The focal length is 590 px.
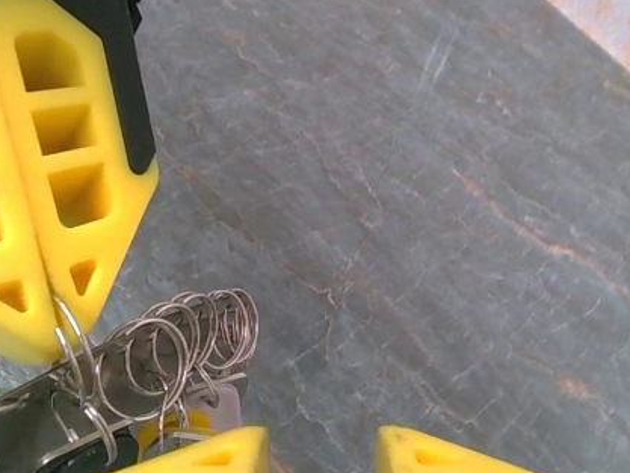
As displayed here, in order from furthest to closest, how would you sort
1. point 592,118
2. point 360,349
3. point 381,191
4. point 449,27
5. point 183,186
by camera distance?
1. point 449,27
2. point 592,118
3. point 381,191
4. point 183,186
5. point 360,349

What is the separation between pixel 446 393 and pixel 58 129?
263 mm

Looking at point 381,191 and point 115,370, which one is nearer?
point 115,370

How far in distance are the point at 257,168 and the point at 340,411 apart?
180 mm

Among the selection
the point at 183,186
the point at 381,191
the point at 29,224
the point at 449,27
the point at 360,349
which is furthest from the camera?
the point at 449,27

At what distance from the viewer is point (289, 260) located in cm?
35.6

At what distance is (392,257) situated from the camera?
376 mm

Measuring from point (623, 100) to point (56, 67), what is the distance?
0.62m

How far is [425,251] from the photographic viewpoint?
387 mm

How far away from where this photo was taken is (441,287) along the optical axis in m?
0.37

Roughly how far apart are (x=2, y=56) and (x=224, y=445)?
7.2 cm

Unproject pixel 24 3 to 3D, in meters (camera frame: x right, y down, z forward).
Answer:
(-0.049, -0.039, 0.099)

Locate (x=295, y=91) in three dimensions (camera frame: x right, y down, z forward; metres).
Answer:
(-0.016, -0.117, 0.476)

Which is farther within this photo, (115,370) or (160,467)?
(115,370)

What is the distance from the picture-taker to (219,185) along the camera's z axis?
38.7cm

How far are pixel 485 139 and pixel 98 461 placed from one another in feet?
1.43

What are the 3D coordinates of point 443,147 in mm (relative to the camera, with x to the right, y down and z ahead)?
(103, -71, 470)

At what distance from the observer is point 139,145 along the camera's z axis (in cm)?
11.2

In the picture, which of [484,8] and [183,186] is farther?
[484,8]

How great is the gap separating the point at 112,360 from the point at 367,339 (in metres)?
0.23

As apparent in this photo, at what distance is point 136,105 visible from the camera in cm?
11.2

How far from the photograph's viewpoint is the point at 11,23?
98 millimetres

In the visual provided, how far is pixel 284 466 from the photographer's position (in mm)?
274
